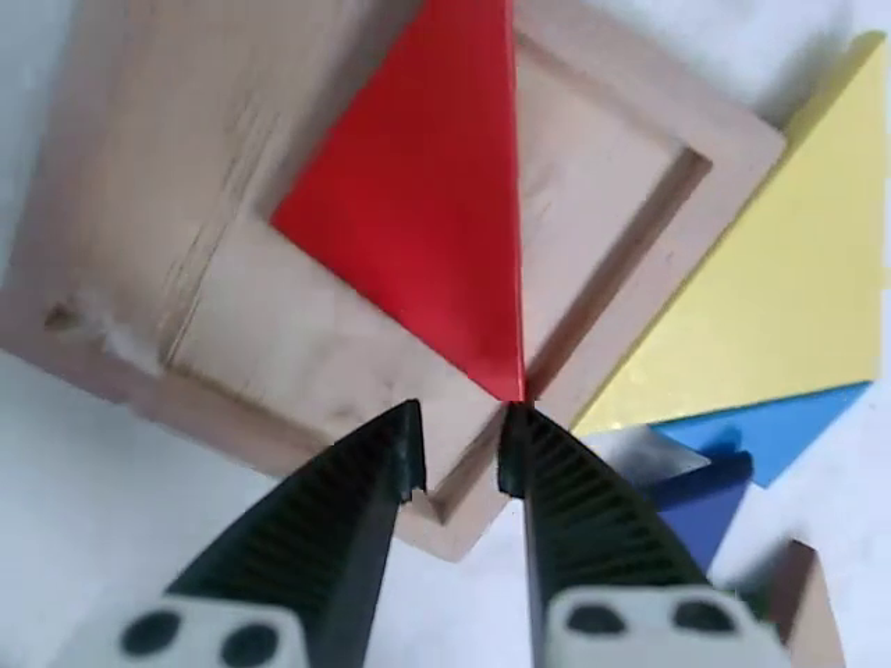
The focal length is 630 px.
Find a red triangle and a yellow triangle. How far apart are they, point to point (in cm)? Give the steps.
Red triangle: pixel (425, 195), depth ≈ 12.7 cm
Yellow triangle: pixel (759, 292), depth ≈ 13.0 cm
Gap in the image plane ≈ 7.1 cm
Depth gap = 13.0 - 12.7 = 0.3 cm
Straight-line distance = sqrt(gap in the image plane^2 + depth gap^2) = sqrt(7.1^2 + 0.3^2) = 7.1 cm
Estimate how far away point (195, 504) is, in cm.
17.2
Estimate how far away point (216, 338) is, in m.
0.148
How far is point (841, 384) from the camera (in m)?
0.138
